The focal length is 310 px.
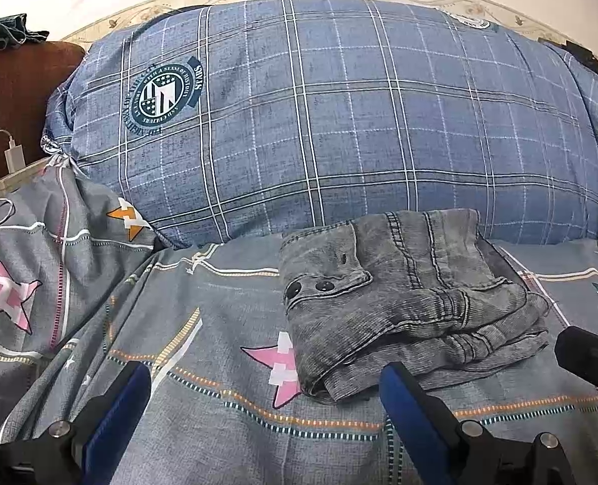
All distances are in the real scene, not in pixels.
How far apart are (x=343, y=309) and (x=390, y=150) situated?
354mm

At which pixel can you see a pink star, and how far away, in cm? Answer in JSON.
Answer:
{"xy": [277, 370], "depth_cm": 23.2}

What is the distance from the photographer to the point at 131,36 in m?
0.450

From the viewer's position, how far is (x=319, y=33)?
45.5 centimetres

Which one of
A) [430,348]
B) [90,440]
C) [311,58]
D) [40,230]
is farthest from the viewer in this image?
[311,58]

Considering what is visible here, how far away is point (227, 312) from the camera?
301 millimetres

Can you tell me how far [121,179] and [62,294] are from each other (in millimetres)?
261

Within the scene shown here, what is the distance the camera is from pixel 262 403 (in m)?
0.200

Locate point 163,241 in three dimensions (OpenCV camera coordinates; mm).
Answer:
(-241, -5, 516)

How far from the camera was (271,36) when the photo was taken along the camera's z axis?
17.98 inches

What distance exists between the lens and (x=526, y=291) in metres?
0.203

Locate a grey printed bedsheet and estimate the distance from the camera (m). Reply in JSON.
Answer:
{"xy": [214, 478], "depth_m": 0.145}

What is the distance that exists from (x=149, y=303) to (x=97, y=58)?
52.9 cm

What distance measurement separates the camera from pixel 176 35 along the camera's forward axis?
1.497 ft

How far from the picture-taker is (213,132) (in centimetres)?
47.3

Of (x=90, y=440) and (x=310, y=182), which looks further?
(x=310, y=182)

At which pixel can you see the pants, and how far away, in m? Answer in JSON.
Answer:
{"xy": [406, 297], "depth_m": 0.189}

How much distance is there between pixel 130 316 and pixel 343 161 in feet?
1.238

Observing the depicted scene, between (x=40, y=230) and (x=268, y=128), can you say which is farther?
(x=268, y=128)

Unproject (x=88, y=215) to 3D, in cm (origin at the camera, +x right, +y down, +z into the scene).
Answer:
(-31.4, -4.9, 38.8)
